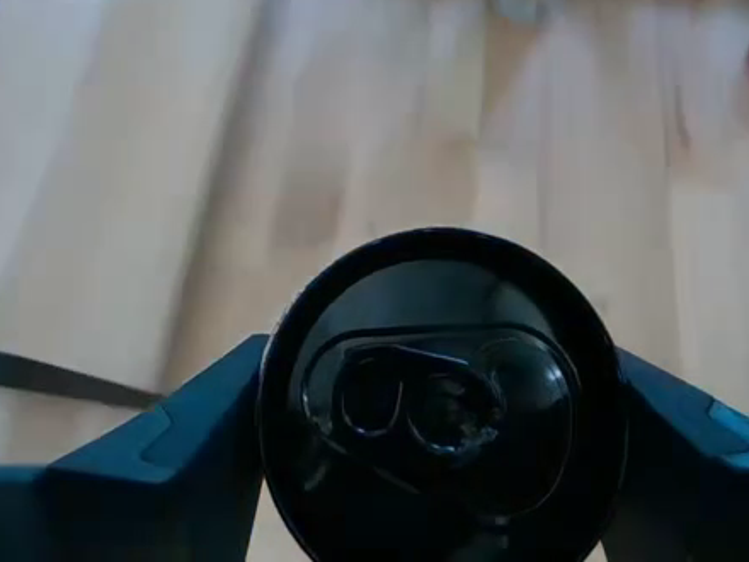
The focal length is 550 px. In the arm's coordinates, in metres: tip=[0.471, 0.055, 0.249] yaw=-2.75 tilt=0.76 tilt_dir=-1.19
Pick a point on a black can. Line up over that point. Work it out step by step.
Black can: at (440, 395)
Spot straight below the gripper: (401, 357)
Error right in the image ≈ 0.003 m
Error up in the image ≈ -0.012 m
Image right, in the arm's axes = (cos(yaw), sin(yaw)) = (cos(-2.75), sin(-2.75)) = (-0.924, -0.382)
Image up, in the arm's axes = (-sin(yaw), cos(yaw)) = (0.382, -0.924)
Move = error right · image right + error up · image up = 0.003 · (-0.924, -0.382) + (-0.012) · (0.382, -0.924) = (-0.007, 0.010) m
Goal = tip + move = (0.471, 0.055) + (-0.007, 0.010) = (0.464, 0.065) m
Length of the move = √((-0.007)² + 0.010²) = 0.012 m
Lined up already (within 0.02 m)? 0.012 < 0.02, so yes
